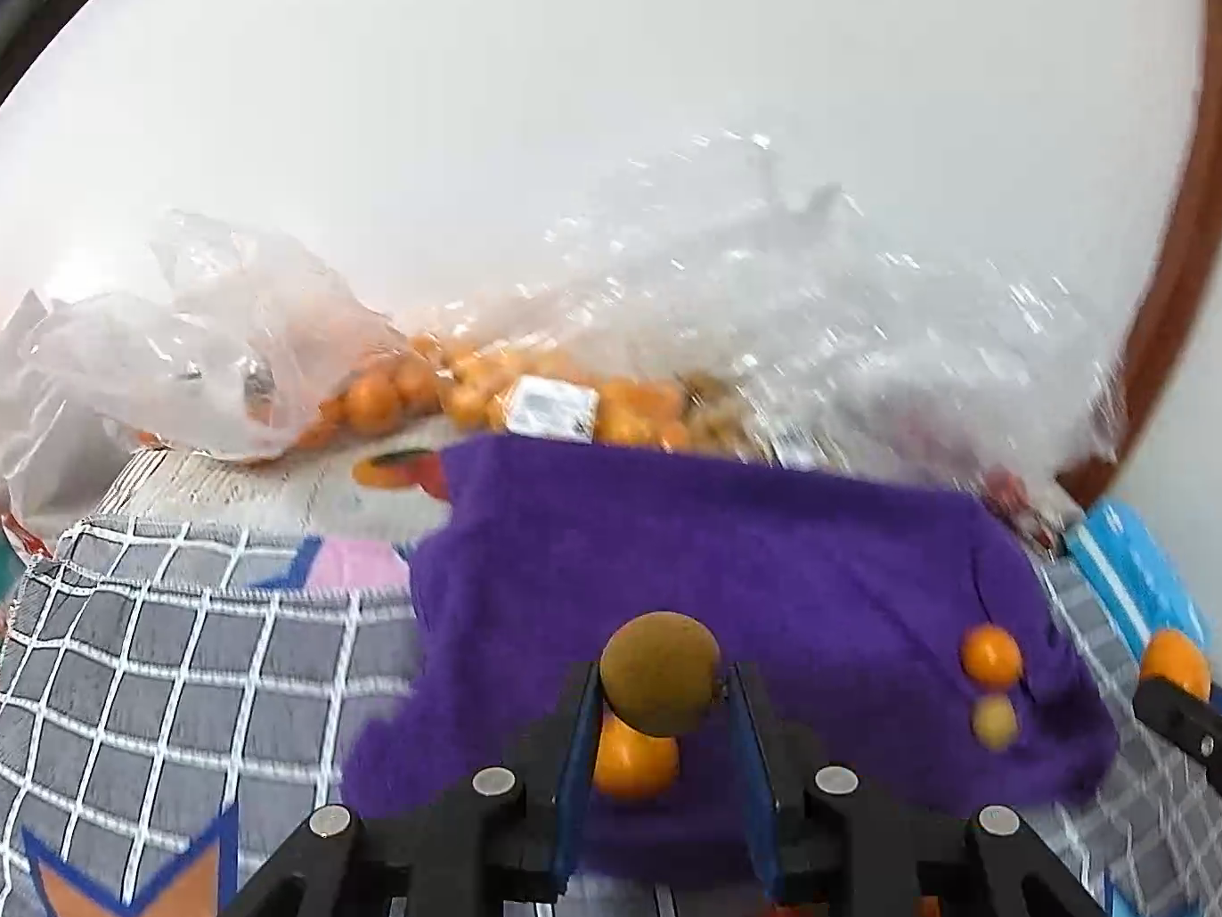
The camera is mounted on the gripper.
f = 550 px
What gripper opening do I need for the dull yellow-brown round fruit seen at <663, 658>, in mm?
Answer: 25
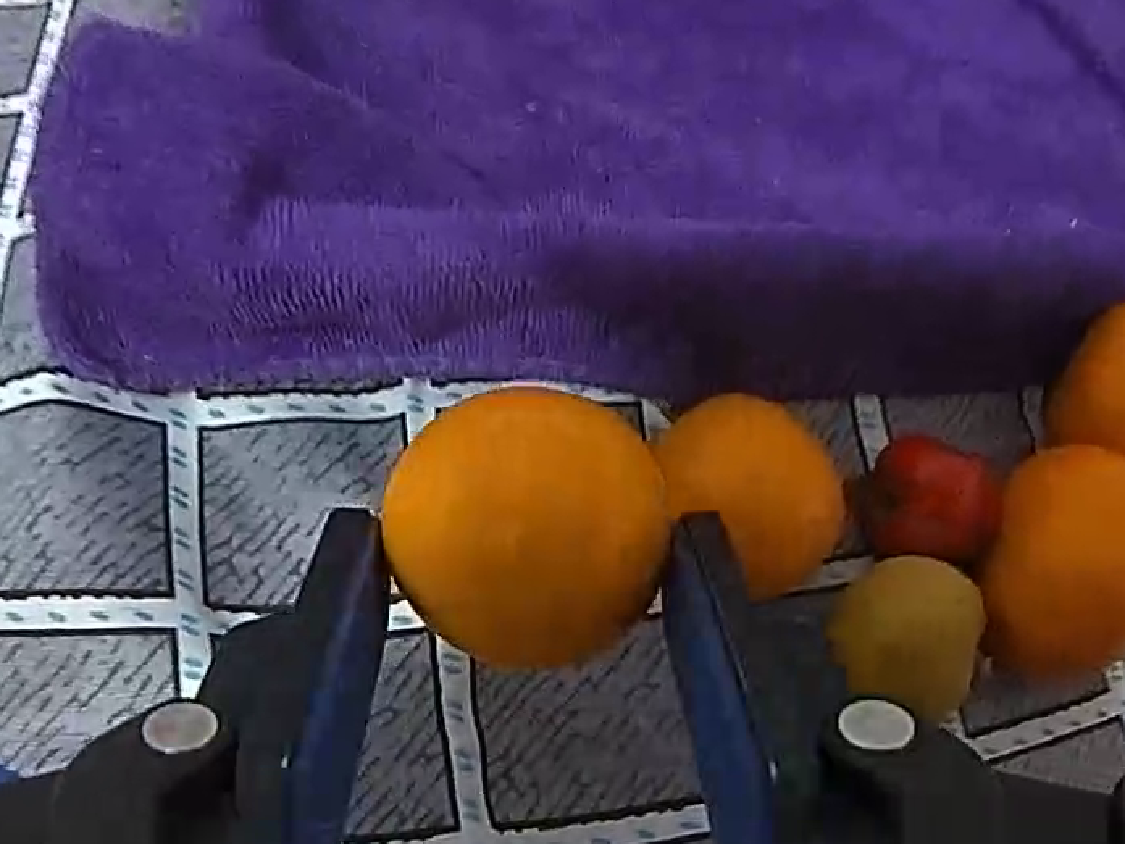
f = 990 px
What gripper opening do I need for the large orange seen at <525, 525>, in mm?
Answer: 32
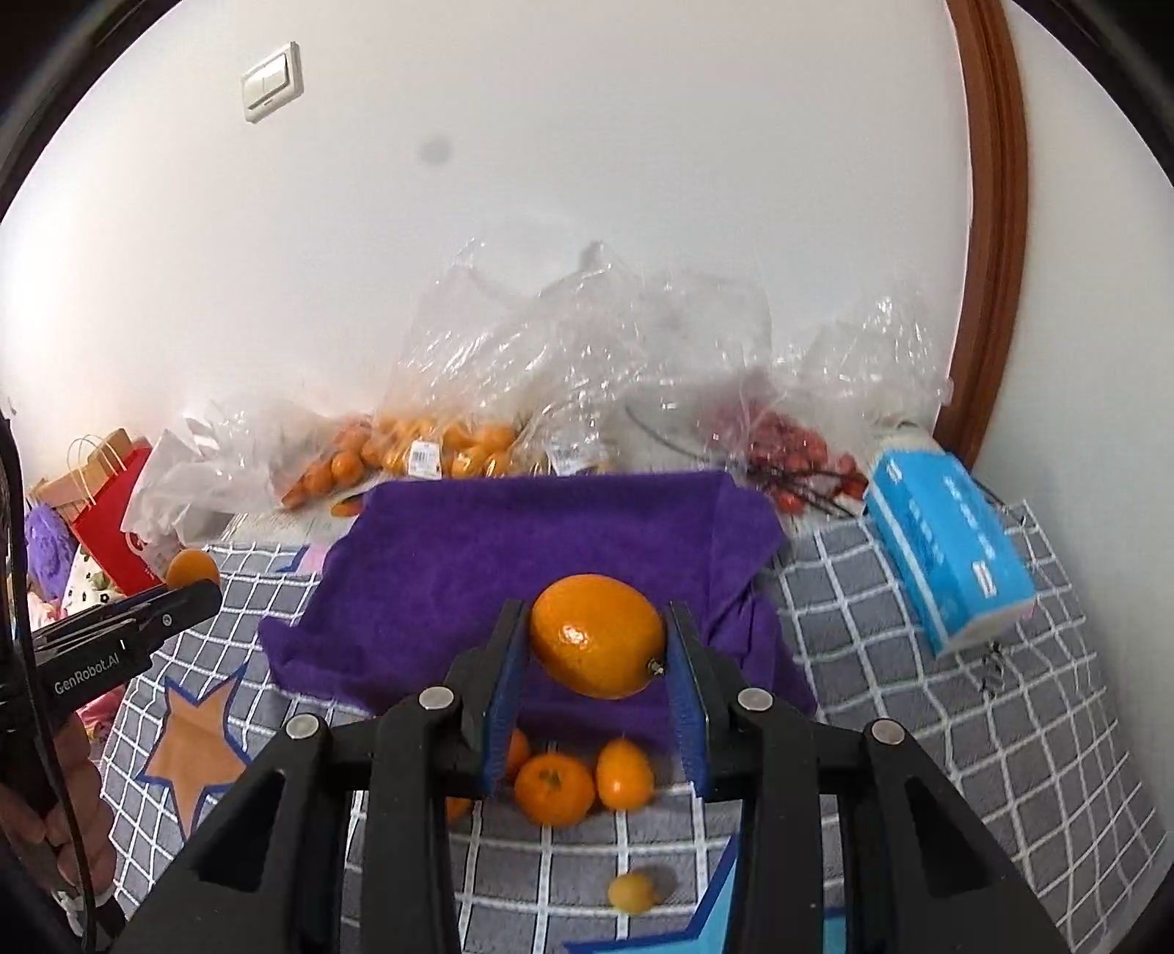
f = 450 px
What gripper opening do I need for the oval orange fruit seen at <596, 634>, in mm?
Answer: 33
